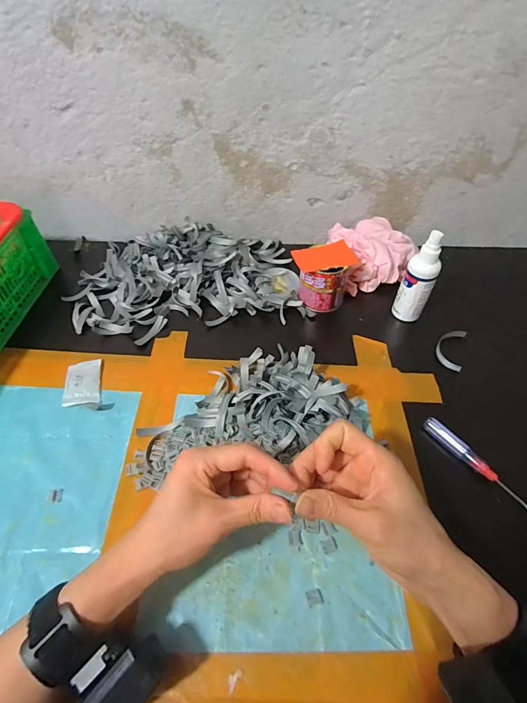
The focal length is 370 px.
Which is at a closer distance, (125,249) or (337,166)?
(337,166)

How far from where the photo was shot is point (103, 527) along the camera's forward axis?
1.138ft

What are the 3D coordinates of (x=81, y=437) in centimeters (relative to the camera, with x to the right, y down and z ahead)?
(-19.7, 9.2, 40.5)

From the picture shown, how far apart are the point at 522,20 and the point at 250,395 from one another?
52.5 cm

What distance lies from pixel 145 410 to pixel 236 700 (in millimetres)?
266

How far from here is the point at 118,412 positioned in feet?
1.396

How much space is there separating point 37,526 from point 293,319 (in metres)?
0.369

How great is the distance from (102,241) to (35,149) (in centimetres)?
15.9

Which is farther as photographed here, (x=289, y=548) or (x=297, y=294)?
(x=297, y=294)

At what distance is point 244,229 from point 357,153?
20.7cm

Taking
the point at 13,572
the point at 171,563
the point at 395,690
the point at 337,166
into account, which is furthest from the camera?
the point at 337,166

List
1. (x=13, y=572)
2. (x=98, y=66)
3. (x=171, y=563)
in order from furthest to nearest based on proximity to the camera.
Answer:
(x=98, y=66), (x=13, y=572), (x=171, y=563)

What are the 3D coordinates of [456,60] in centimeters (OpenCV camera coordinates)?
(23.2, -35.0, 44.6)

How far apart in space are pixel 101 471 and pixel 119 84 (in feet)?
1.551

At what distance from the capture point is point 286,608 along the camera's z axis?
312mm

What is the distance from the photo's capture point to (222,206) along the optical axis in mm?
602

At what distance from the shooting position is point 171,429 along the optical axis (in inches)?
15.99

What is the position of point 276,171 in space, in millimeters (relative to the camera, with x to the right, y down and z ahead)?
(19, -269, 555)

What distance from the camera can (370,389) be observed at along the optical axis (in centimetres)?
45.2

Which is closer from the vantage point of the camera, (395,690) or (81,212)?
(395,690)

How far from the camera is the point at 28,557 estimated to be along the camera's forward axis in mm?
330

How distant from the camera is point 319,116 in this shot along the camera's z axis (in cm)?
49.8

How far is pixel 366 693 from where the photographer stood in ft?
0.914
